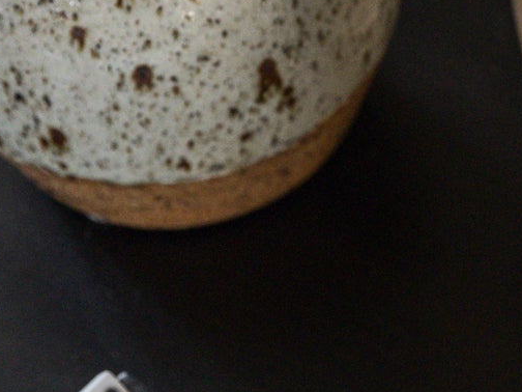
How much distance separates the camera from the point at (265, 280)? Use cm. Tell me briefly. The camera is 103.6 centimeters from the point at (265, 280).
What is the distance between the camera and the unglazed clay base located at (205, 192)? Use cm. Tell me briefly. 101.6 centimeters from the camera.
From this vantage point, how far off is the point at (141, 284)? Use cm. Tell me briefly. Somewhere near 103.9 centimeters.
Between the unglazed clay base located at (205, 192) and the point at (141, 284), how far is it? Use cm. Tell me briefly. Estimated: 4.2 centimeters.
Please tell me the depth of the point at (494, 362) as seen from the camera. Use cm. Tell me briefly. About 101.1 centimeters.
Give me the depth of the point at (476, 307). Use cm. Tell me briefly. The camera is 102.5 centimeters from the point at (476, 307).
